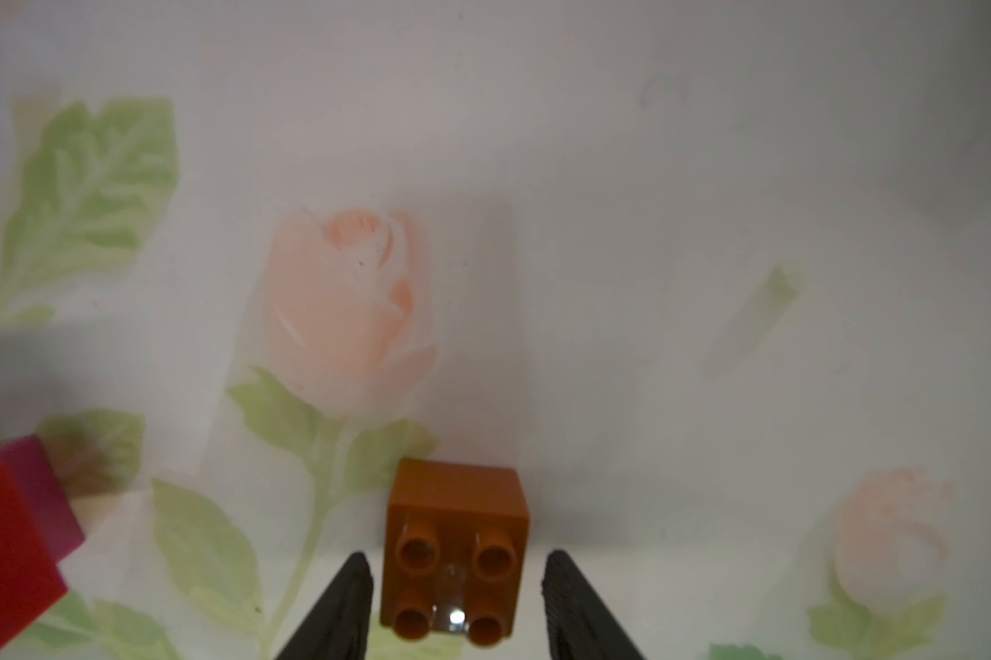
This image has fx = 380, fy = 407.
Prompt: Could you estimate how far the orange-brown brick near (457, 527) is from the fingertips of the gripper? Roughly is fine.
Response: approx 2 cm

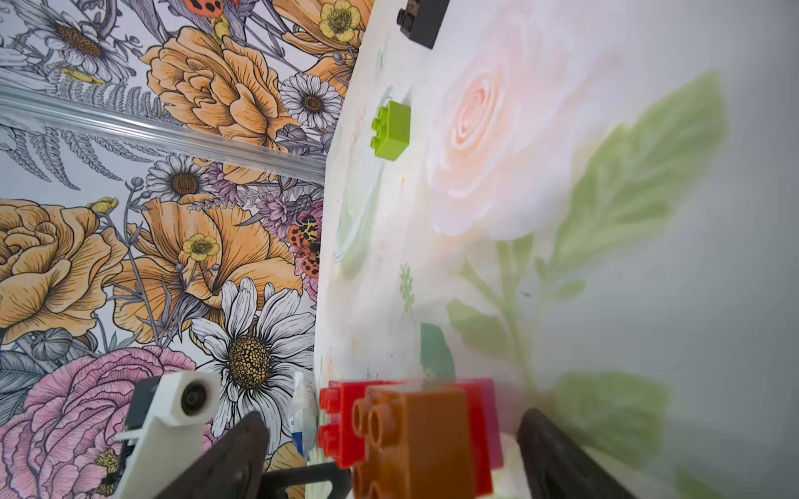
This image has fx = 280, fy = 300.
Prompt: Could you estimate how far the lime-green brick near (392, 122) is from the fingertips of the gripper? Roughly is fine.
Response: approx 20 cm

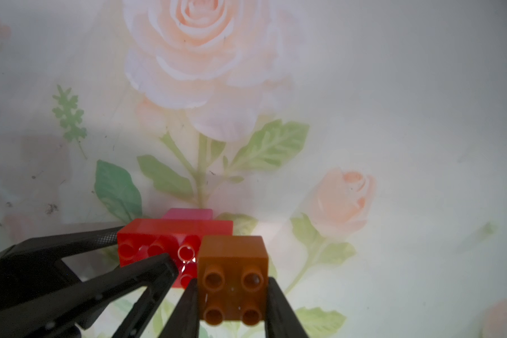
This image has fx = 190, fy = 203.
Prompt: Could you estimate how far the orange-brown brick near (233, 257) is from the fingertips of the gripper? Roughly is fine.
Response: approx 2 cm

